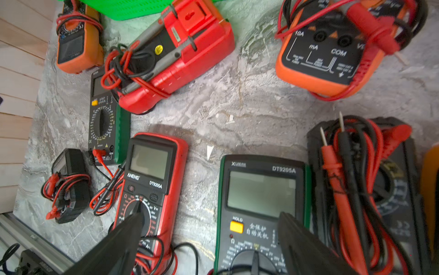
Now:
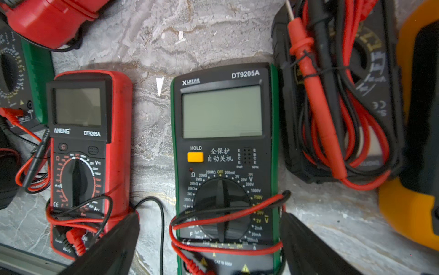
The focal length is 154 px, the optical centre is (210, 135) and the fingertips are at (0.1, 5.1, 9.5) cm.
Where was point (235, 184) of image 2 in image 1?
[268, 260]
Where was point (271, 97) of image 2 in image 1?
[304, 192]
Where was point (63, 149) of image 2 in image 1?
[131, 190]
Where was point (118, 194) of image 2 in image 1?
[166, 237]
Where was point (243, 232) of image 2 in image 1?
out of view
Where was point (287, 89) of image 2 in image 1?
[318, 189]
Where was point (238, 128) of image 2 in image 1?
[275, 210]
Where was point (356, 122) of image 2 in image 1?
[380, 239]
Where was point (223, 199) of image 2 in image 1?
[257, 271]
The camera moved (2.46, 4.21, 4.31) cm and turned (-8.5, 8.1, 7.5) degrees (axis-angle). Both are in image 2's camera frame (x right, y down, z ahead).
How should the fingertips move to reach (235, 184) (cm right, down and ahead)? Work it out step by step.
In image 1: (268, 260)
Lens distortion: small, but non-square pixels can throw off triangulation
Depth ≈ 11.4 cm
Right of the camera ≈ 1.9 cm
Down from the camera ≈ 3.4 cm
Offset = (right, down, depth) - fingertips = (1.9, 3.4, 11.4) - (0.1, 5.1, 9.5) = (1.8, -1.7, 1.9) cm
If I closed now, would that point be between the fingertips? no
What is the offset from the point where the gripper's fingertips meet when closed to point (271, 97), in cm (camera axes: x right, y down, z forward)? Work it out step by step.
In image 1: (304, 192)
Lens distortion: small, but non-square pixels can throw off triangulation
Depth ≈ 11.2 cm
Right of the camera ≈ 4.4 cm
Down from the camera ≈ -2.6 cm
Offset = (right, down, depth) - fingertips = (4.4, -2.6, 11.2) - (0.1, 5.1, 9.5) = (4.3, -7.7, 1.7) cm
If I closed now, would that point be between the fingertips? no
